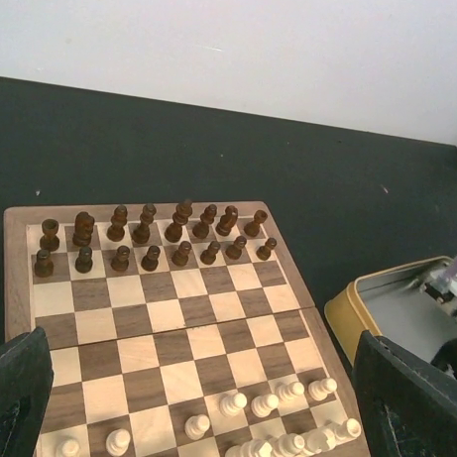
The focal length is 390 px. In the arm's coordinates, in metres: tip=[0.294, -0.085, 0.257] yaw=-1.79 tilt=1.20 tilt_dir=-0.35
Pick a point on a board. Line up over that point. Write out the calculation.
Board: at (151, 347)
Where the gripper would land: below the image
Error right in the image ≈ 0.023 m
Error up in the image ≈ 0.097 m
Image right, in the arm's axes = (cos(yaw), sin(yaw)) = (cos(-1.79), sin(-1.79)) = (-0.217, -0.976)
Image up, in the arm's axes = (-sin(yaw), cos(yaw)) = (0.976, -0.217)
Move = error right · image right + error up · image up = 0.023 · (-0.217, -0.976) + 0.097 · (0.976, -0.217) = (0.090, -0.043) m
Goal = tip + move = (0.294, -0.085) + (0.090, -0.043) = (0.384, -0.128) m
Distance to move = √(0.090² + (-0.043)²) = 0.100 m
Lined up before the move (within 0.02 m)? 0.100 ≥ 0.02, so no
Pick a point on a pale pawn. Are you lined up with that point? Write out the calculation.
Pale pawn: at (320, 388)
Where the gripper would land: below the image
Error right in the image ≈ 0.170 m
Error up in the image ≈ 0.077 m
Image right, in the arm's axes = (cos(yaw), sin(yaw)) = (cos(-1.79), sin(-1.79)) = (-0.217, -0.976)
Image up, in the arm's axes = (-sin(yaw), cos(yaw)) = (0.976, -0.217)
Move = error right · image right + error up · image up = 0.170 · (-0.217, -0.976) + 0.077 · (0.976, -0.217) = (0.038, -0.183) m
Goal = tip + move = (0.294, -0.085) + (0.038, -0.183) = (0.332, -0.268) m
Distance to move = √(0.038² + (-0.183)²) = 0.187 m
Lined up (within 0.02 m)? 0.187 ≥ 0.02, so no
